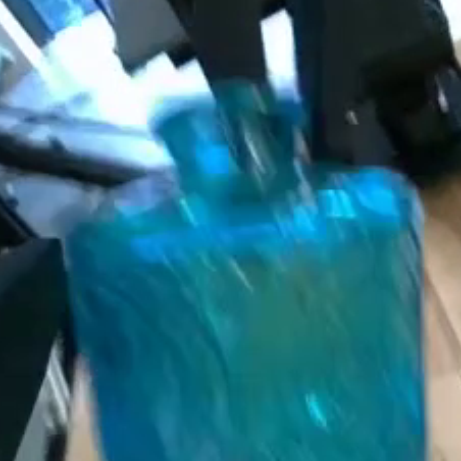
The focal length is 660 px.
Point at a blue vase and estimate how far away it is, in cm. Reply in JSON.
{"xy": [243, 260], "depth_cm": 10.0}
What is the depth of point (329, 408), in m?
0.105
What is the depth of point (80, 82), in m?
3.050
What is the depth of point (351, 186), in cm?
11.6
